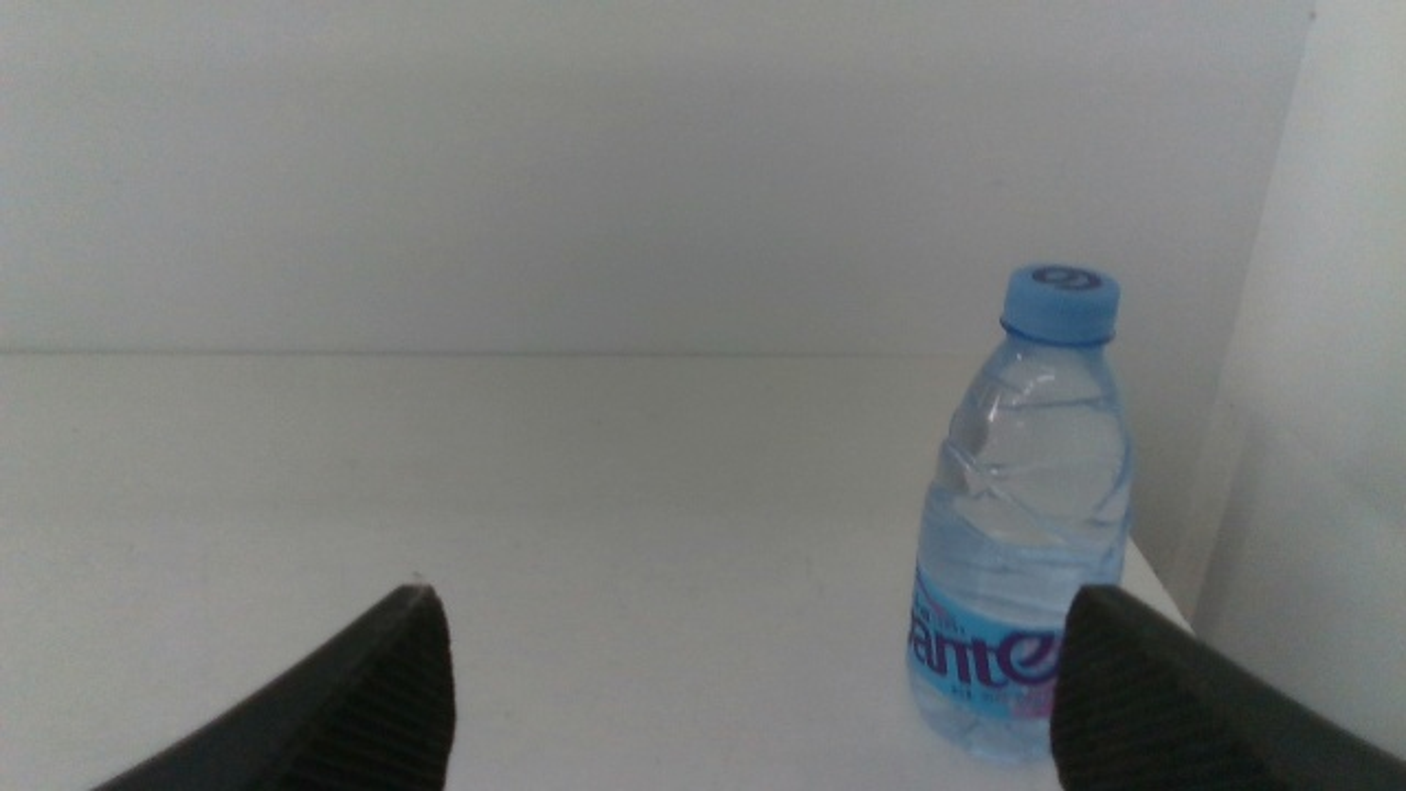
I'm wondering how far the blue cap @ (1062, 297) is from the bottle @ (1027, 524). [millimetres] Roughly is fine.

69

Can you estimate how wide the blue cap actually is (millimetres)? Roughly is fine.

28

